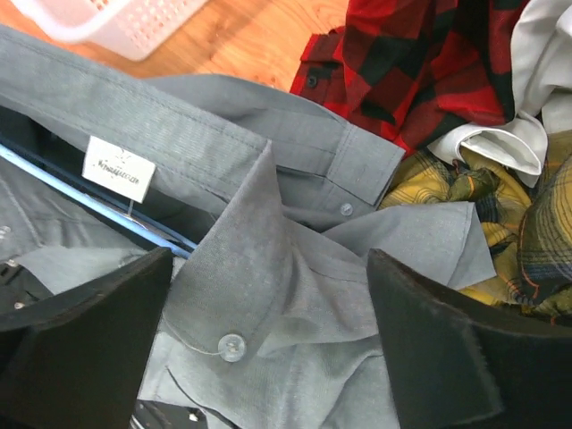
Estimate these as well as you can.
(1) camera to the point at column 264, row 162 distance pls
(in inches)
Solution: Around 6.4 inches.
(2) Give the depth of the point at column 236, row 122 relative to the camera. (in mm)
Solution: Somewhere near 332 millimeters.
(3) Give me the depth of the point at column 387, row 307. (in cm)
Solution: Roughly 12.0 centimeters.
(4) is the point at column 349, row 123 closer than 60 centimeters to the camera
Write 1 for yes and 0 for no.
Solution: 1
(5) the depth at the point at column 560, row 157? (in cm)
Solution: Somewhere near 24.8 centimeters.
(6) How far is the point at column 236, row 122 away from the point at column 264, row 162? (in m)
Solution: It's about 0.184 meters.
